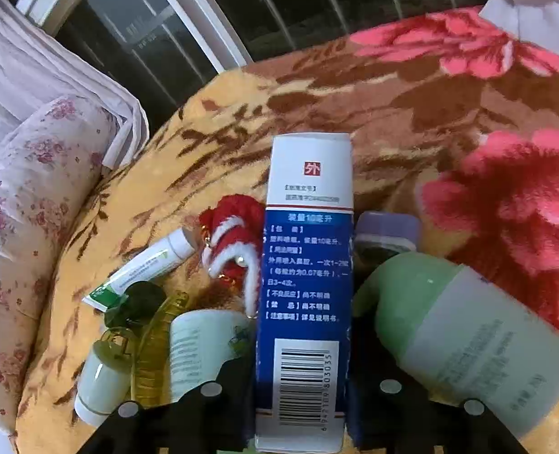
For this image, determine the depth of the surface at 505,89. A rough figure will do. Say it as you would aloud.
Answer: one hundred sixty-seven millimetres
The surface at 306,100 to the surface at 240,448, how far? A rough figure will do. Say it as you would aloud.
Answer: three hundred five millimetres
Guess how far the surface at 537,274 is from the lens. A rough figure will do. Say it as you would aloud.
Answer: ninety millimetres
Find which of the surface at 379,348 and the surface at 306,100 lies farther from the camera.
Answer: the surface at 306,100
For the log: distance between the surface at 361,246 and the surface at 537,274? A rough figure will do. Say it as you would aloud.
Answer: ninety-two millimetres
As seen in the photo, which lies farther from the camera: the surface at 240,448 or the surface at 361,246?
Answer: the surface at 361,246
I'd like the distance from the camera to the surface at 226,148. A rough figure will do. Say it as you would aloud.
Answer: three hundred two millimetres
